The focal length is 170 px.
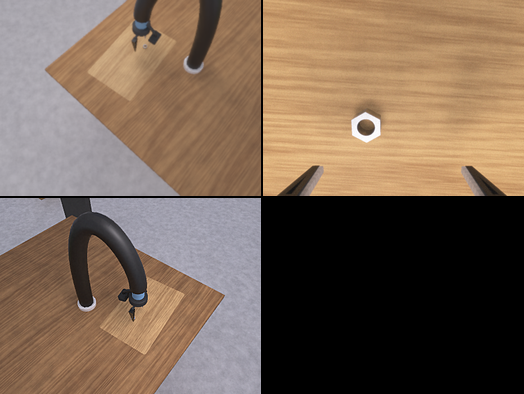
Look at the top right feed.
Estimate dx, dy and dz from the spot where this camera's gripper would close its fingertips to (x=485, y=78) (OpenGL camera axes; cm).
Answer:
(6.6, 5.5, -2.0)

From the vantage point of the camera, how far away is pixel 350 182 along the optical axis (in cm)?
13.8

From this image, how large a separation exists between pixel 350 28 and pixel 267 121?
0.09 meters

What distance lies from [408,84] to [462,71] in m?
0.04

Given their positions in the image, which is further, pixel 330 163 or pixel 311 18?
pixel 330 163

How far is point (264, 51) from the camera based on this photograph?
0.11 metres

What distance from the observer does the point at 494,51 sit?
115 mm

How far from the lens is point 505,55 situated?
116 millimetres

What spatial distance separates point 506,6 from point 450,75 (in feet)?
0.18

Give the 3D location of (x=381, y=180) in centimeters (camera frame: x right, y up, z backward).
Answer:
(-1.0, -6.7, -13.8)

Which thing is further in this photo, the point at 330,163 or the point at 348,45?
the point at 330,163

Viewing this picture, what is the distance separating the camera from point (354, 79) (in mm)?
118

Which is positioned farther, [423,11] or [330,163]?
[330,163]

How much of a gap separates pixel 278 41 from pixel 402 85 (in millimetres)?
87

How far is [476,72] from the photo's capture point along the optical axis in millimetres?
118

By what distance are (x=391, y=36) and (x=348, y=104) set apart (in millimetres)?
56

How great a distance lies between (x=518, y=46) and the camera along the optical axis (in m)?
0.11

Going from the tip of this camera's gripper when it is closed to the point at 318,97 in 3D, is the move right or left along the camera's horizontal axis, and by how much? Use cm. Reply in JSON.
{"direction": "left", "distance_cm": 5.3}

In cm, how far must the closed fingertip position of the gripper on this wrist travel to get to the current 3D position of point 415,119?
4.0

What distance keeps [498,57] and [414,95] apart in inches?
2.47

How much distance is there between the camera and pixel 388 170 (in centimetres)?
13.6

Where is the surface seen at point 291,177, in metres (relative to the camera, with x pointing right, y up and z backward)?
(-0.083, -0.064, -0.136)

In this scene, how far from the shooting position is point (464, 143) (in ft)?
0.43

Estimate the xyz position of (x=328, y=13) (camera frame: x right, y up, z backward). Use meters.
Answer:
(-0.041, 0.054, -0.108)
